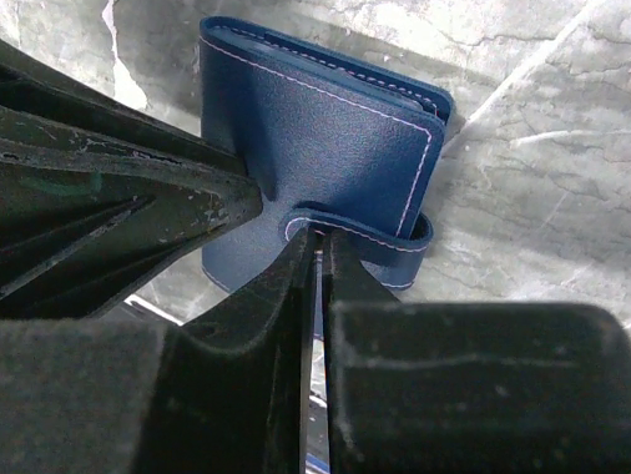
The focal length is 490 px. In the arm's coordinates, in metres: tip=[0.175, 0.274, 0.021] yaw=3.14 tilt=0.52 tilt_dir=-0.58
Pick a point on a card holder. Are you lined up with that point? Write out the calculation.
Card holder: pixel (338, 136)
Going straight down, the gripper lands at: (356, 198)
Error right in the picture ≈ 0.002 m
Error up in the picture ≈ 0.033 m
Picture right, in the arm's axes = (cos(yaw), sin(yaw)) = (cos(3.14), sin(3.14)) = (-1.000, 0.002)
Picture up, in the arm's axes = (-sin(yaw), cos(yaw)) = (-0.002, -1.000)
Move = error right * picture right + error up * picture up = 0.002 * (-1.000, 0.002) + 0.033 * (-0.002, -1.000) = (-0.002, -0.033) m
Goal = tip + move = (0.175, 0.274) + (-0.002, -0.033) = (0.173, 0.241) m
Distance to move = sqrt((-0.002)^2 + (-0.033)^2) = 0.033 m
Lined up (within 0.02 m)? 0.033 >= 0.02, so no
